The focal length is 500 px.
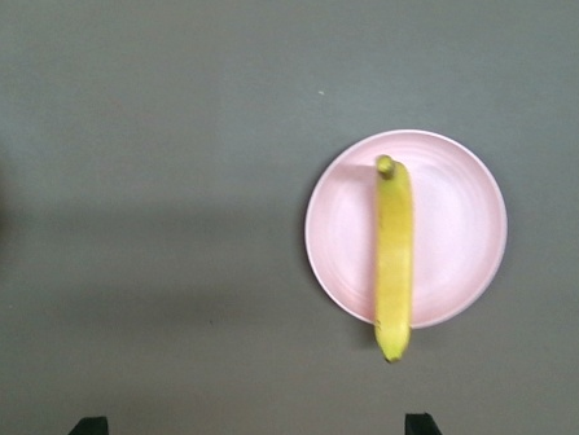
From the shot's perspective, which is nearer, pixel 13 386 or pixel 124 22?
pixel 124 22

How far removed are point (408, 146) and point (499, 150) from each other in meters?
0.10

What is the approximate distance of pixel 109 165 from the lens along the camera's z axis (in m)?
0.51

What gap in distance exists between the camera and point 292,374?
1.745ft

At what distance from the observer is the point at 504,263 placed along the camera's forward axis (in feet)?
1.70

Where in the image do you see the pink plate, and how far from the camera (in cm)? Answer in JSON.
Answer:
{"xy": [461, 218], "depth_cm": 50.5}

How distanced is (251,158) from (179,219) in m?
0.10

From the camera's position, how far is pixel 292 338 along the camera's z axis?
0.53 m

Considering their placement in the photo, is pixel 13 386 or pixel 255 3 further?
pixel 13 386

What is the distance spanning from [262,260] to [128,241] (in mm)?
140

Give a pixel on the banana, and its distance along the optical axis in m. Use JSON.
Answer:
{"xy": [394, 258], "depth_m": 0.497}

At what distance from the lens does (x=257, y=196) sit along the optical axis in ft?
1.68

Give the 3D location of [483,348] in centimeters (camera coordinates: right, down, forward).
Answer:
(20.8, 14.1, 52.8)

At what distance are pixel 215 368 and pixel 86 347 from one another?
14.1 cm

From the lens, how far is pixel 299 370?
53.1 cm

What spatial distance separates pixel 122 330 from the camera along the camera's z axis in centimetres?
52.8

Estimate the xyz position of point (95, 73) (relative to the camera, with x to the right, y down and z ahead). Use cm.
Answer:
(-19.3, -14.3, 50.2)

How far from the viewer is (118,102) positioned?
505 mm

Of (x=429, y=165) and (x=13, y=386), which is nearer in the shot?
(x=429, y=165)
